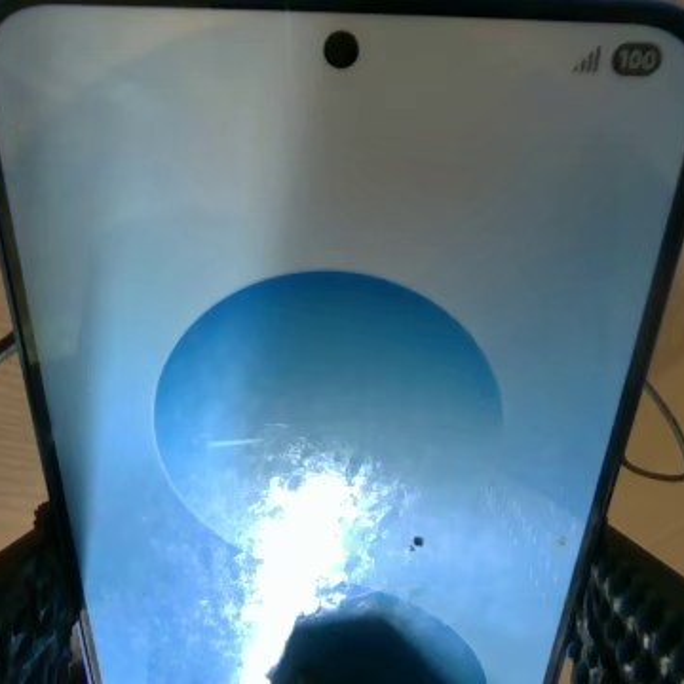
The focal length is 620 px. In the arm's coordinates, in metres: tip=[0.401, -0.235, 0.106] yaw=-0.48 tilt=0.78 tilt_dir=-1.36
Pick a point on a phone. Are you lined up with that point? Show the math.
Phone: pixel (339, 198)
Where the gripper would land if lowered straight down: (323, 560)
Error right in the picture ≈ 0.016 m
Error up in the picture ≈ 0.049 m
Picture right, in the arm's axes = (cos(yaw), sin(yaw)) = (cos(-0.48), sin(-0.48)) = (0.887, -0.462)
Picture up, in the arm's axes = (-sin(yaw), cos(yaw)) = (0.462, 0.887)
Move = error right · picture right + error up · picture up = 0.016 · (0.887, -0.462) + 0.049 · (0.462, 0.887) = (0.037, 0.036) m
Target = tip + move = (0.401, -0.235) + (0.037, 0.036) = (0.438, -0.199) m
Length of the move = √(0.037² + 0.036²) = 0.052 m
Lined up (within 0.02 m)? 0.052 ≥ 0.02, so no
